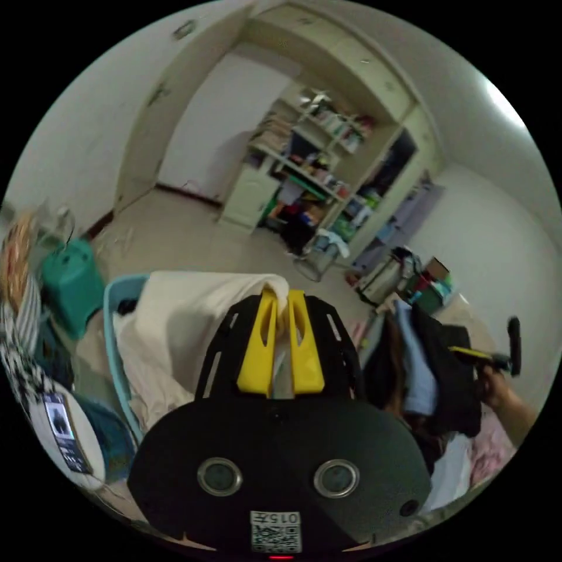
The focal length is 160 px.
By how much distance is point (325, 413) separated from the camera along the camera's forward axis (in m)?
0.046

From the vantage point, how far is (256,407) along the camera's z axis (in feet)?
0.157

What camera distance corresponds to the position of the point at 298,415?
45mm

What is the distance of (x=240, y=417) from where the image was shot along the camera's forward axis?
0.044m

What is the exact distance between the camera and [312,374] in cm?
6.6

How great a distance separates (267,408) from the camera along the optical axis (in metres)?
0.048
